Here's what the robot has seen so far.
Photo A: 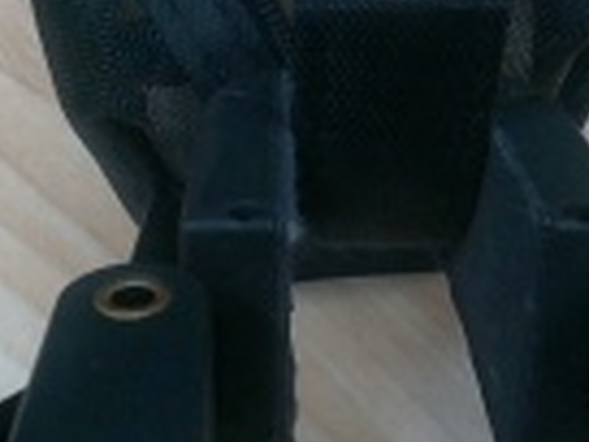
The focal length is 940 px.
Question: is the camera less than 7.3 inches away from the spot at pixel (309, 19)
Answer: Yep.

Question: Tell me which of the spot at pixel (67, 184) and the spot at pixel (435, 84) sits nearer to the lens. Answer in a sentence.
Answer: It looks like the spot at pixel (435, 84) is nearer.

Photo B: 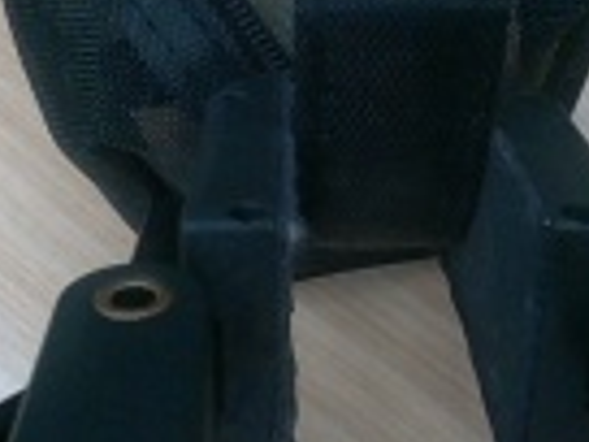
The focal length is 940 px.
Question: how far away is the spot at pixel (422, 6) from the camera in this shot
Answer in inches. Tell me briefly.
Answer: Roughly 3 inches.

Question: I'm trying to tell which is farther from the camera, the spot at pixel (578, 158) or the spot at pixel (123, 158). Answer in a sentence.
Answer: The spot at pixel (123, 158) is the more distant one.

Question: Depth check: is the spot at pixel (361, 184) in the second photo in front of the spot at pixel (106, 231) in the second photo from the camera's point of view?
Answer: Yep.

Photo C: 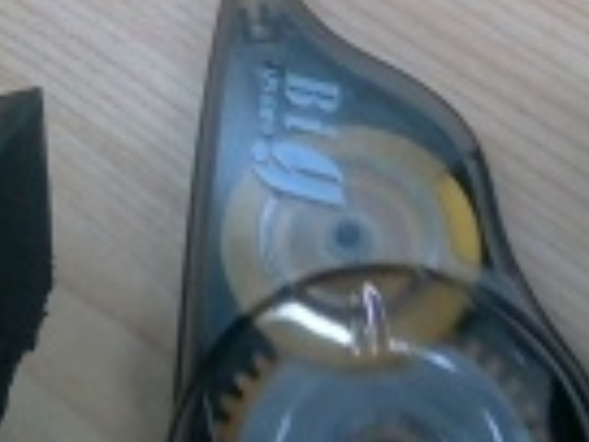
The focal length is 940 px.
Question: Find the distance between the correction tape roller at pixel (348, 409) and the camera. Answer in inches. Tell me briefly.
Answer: Maybe 4 inches.

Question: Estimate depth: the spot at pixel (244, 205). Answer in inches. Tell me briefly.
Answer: Roughly 4 inches from the viewpoint.

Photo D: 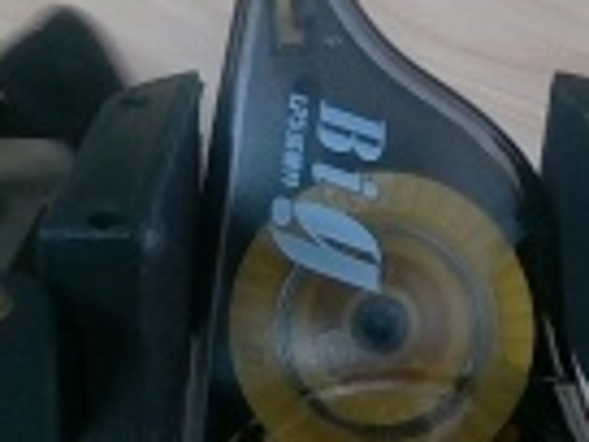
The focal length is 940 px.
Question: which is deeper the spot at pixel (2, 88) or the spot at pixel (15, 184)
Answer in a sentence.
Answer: The spot at pixel (15, 184) lies farther out.

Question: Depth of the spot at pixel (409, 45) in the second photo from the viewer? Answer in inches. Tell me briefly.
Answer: Close to 3 inches.

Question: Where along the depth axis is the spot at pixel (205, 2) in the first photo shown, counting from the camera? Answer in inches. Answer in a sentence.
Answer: It's roughly 4 inches from the lens.

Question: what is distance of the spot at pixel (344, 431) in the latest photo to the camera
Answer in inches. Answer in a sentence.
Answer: Its depth is about 3 inches.

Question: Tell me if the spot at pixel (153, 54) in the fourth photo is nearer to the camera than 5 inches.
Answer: Nope.

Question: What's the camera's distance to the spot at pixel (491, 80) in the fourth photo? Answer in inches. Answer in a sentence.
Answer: The depth is 10 inches.

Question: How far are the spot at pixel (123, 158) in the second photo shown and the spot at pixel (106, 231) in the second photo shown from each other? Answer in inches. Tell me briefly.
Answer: Roughly 2 inches.

